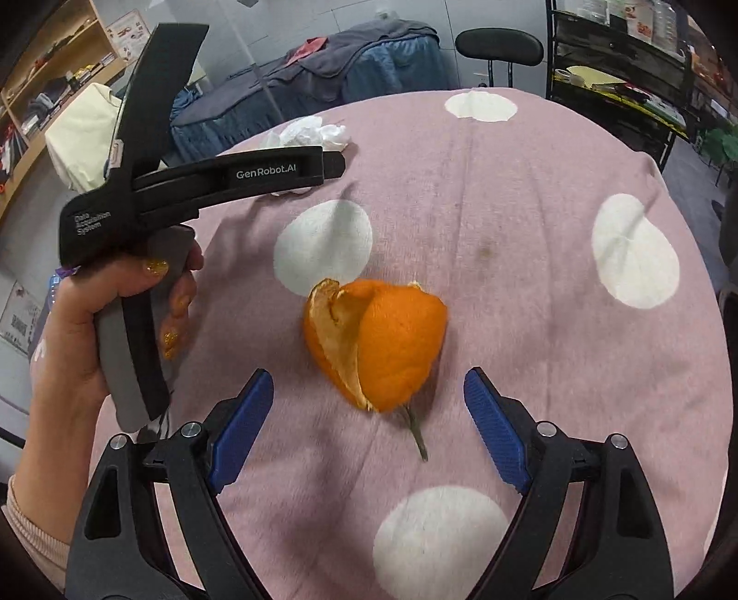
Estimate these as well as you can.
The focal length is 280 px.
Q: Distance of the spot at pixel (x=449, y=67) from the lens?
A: About 853 millimeters
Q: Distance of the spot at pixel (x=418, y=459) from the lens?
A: About 127 millimeters
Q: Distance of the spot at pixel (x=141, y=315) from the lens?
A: About 111 millimeters
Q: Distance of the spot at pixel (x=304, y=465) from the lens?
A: About 128 millimeters
